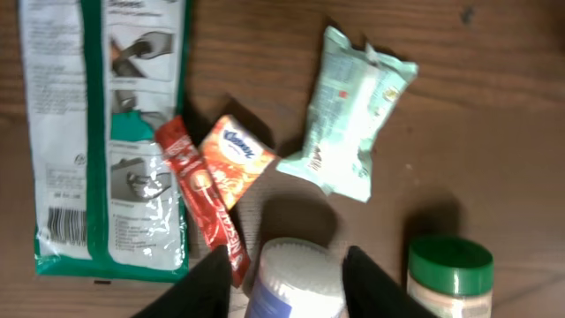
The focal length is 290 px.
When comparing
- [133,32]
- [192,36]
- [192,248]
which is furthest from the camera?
[192,248]

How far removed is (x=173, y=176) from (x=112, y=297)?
15.1 cm

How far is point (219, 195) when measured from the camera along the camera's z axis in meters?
0.233

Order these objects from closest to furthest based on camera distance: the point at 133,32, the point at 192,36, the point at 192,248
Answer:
1. the point at 133,32
2. the point at 192,36
3. the point at 192,248

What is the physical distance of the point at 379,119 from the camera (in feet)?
0.786

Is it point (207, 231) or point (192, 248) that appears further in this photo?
point (192, 248)

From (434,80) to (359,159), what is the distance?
4.25 inches

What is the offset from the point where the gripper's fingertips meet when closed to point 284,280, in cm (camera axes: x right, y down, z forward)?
(0.1, 5.5, 11.5)

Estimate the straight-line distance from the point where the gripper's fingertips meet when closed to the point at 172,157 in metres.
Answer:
0.139

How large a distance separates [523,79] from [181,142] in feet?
1.030

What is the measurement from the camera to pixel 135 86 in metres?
0.212

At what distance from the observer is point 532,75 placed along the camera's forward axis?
0.269m

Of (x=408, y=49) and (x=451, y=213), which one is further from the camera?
(x=451, y=213)

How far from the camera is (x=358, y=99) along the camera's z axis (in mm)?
224

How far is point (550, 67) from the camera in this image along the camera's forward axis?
0.269m

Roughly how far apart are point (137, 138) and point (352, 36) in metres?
0.197

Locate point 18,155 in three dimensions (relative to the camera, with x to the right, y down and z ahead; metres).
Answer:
(-0.229, -0.004, 0.244)

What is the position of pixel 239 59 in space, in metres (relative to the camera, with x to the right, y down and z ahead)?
(-0.039, -0.085, 0.246)

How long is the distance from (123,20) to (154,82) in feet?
0.169

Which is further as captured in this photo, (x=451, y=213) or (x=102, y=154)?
(x=451, y=213)

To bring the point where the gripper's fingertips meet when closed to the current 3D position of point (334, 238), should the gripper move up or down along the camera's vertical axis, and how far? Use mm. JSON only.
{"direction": "down", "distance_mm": 45}

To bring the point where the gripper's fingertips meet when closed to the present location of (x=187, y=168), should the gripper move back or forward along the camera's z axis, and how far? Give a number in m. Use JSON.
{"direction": "forward", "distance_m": 0.117}

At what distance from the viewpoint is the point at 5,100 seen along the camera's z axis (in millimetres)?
236

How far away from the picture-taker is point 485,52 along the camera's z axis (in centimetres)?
26.1

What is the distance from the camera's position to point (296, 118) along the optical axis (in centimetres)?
25.8

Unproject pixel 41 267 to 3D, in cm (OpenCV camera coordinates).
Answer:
(-21.5, 9.6, 25.2)

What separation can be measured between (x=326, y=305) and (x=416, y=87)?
0.202 metres
